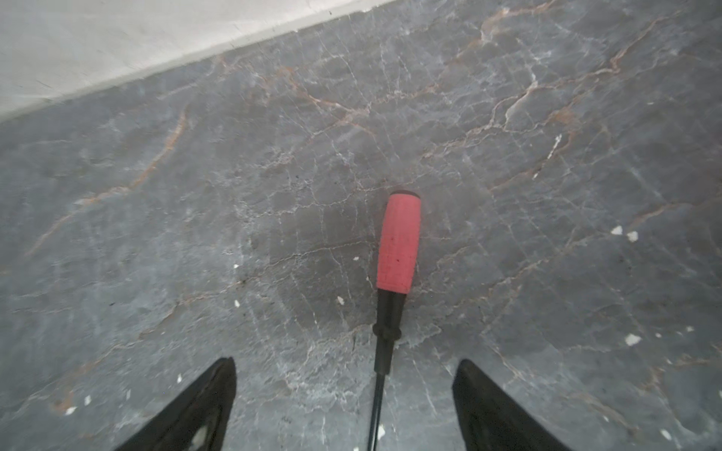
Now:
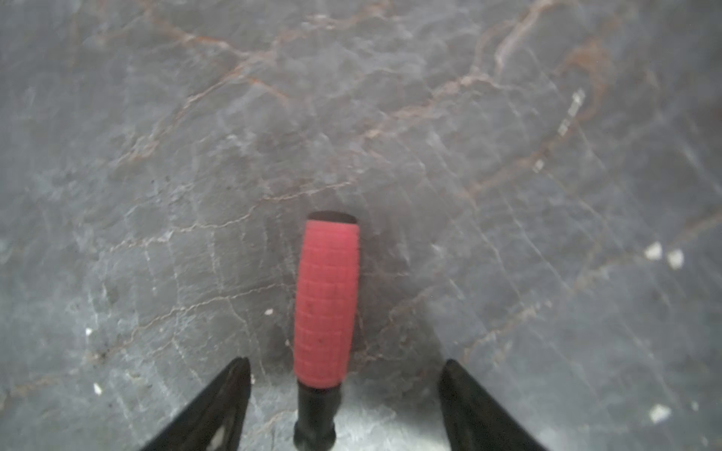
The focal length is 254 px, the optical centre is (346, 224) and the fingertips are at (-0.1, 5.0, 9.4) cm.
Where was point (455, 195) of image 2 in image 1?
[480, 192]
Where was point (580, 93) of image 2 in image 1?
[560, 136]
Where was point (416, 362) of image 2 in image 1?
[455, 295]
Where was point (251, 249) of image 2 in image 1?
[347, 219]
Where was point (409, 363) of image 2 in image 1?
[450, 295]
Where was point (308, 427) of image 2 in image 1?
[383, 326]
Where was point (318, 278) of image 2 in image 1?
[398, 224]
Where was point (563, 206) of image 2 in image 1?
[553, 200]
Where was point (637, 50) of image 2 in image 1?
[594, 113]
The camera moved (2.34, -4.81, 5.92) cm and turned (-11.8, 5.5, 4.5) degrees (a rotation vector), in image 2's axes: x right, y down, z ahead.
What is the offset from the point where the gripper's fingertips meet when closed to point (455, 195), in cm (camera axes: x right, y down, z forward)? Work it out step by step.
In image 1: (480, 192)
Lens distortion: small
Corrected for the turn = (480, 192) rotated by (11.8, -5.5, -4.5) degrees = (451, 130)
Disparity in y = 130 - 195 = -65 px
Pixels from centre = 130 - 224 = -94 px
Depth = (focal length * move down - pixels from centre * move ahead) / disparity = (254 * (-4.81) - (-94) * 5.92) / (-65) = (-1221.74 - (-556.48)) / (-65) = -665.26 / (-65) = 10.2 cm
Right of the camera = (x - centre x) * depth / focal length = (455 - 346) * 10.2 / 254 = 4.4 cm
Down from the camera = (y - centre y) * depth / focal length = (195 - 224) * 10.2 / 254 = -1.2 cm
From the fingertips = (right, down, depth) - fingertips = (4.4, -1.2, 10.2) - (-0.1, 5.0, 9.4) = (4.5, -6.2, 0.8) cm
If I closed now, would that point be between the fingertips? no
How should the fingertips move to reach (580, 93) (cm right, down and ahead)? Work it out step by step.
In image 1: (560, 136)
Lens distortion: small
Corrected for the turn = (560, 136) rotated by (11.8, -5.5, -4.5) degrees = (531, 65)
Disparity in x = 531 - 580 = -49 px
Pixels from centre = 531 - 346 = 185 px
Depth = (focal length * move right - pixels from centre * move ahead) / disparity = (254 * 2.34 - 185 * 5.92) / (-49) = (594.36 - 1095.2) / (-49) = -500.84 / (-49) = 10.2 cm
Right of the camera ~ 9.4 cm
Down from the camera ~ -5.0 cm
From the fingertips = (right, down, depth) - fingertips = (9.4, -5.0, 10.2) - (-0.1, 5.0, 9.4) = (9.5, -10.0, 0.8) cm
If I closed now, would that point be between the fingertips? no
